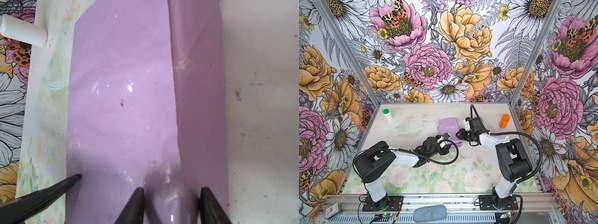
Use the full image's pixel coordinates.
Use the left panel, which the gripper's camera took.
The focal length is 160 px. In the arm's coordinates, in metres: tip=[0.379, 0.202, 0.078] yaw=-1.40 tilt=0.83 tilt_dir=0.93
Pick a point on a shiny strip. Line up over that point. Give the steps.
Shiny strip: at (171, 219)
Where the gripper would land: (169, 196)
Gap right in the image ≈ 0.008 m
Gap up in the image ≈ -0.004 m
Image right, in the arm's axes = (cos(yaw), sin(yaw)) = (cos(-1.40), sin(-1.40)) = (0.170, -0.985)
Image up, in the arm's axes = (-sin(yaw), cos(yaw)) = (0.985, 0.170)
Move = gap right * image right + gap up * image up = 0.008 * (0.170, -0.985) + (-0.004) * (0.985, 0.170) = (-0.003, -0.009) m
Goal = tip + move = (0.379, 0.202) + (-0.003, -0.009) = (0.376, 0.193) m
Distance to move = sqrt((-0.003)^2 + (-0.009)^2) = 0.009 m
Lined up before moving (within 0.02 m)? 0.009 < 0.02, so yes
